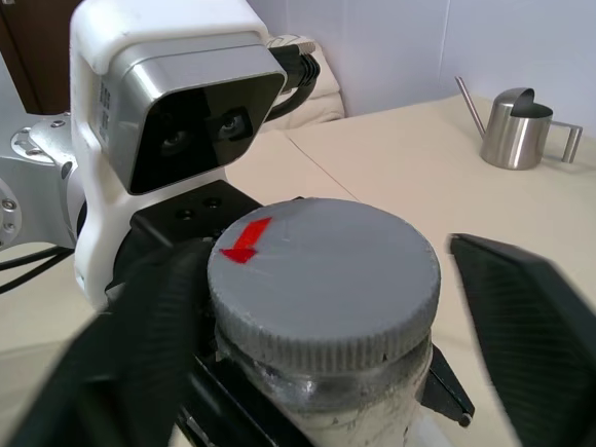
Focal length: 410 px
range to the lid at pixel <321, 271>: 3.3 inches
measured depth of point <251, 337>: 2.9 inches
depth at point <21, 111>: 6.9 inches
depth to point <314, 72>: 5.3 inches
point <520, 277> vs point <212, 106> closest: Point <520, 277>
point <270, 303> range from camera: 3.0 inches
